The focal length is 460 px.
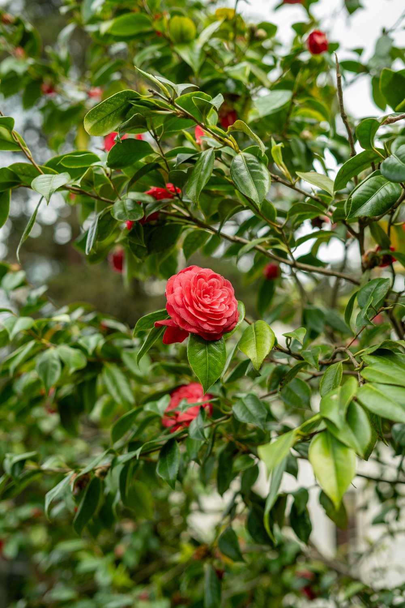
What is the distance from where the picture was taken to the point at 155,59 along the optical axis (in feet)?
3.46

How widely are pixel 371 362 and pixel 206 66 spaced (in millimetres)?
853

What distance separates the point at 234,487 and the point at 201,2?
2.77 meters

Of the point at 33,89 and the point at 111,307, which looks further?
the point at 111,307

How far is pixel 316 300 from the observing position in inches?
56.8

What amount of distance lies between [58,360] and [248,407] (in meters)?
0.37

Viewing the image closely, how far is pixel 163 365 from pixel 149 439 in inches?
5.9

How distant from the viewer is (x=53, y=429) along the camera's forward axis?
212 centimetres

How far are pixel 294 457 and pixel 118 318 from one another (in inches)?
143

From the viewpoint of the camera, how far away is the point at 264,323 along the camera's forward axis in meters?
0.59

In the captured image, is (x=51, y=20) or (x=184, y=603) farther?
(x=51, y=20)

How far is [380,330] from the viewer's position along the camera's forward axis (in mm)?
832

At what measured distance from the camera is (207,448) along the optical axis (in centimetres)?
79

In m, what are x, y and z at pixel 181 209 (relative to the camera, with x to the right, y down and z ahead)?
(-0.03, -0.16, 0.77)

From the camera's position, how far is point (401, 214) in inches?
48.5

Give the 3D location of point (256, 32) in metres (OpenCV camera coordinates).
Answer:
(0.12, -0.61, 1.04)

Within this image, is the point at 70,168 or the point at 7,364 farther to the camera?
the point at 7,364

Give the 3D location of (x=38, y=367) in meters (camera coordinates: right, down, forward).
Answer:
(-0.30, 0.11, 0.84)

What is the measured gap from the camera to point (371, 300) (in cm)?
61

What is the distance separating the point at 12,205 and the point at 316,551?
4319mm

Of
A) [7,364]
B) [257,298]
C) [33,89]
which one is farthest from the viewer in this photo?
[33,89]

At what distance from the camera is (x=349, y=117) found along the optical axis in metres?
1.23

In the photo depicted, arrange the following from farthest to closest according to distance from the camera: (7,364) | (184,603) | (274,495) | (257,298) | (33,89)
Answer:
(184,603) > (33,89) > (257,298) > (7,364) > (274,495)
